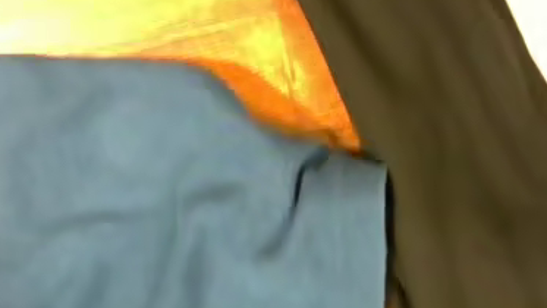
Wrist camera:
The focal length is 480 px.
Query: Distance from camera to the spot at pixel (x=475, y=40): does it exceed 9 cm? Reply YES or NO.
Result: YES.
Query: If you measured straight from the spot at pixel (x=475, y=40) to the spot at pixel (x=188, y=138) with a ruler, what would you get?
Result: Roughly 13.5 cm.
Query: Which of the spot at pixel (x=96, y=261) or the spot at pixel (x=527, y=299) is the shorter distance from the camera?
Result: The spot at pixel (x=527, y=299).
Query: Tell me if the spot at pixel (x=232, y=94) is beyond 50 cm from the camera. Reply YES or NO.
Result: NO.
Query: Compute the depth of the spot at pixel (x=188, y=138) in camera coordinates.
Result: Roughly 23.3 cm.
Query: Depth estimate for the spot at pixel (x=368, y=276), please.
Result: Roughly 22.6 cm.
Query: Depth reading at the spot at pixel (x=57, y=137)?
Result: Roughly 24.2 cm.
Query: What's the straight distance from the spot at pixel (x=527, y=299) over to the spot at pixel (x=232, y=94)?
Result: Roughly 16.4 cm.
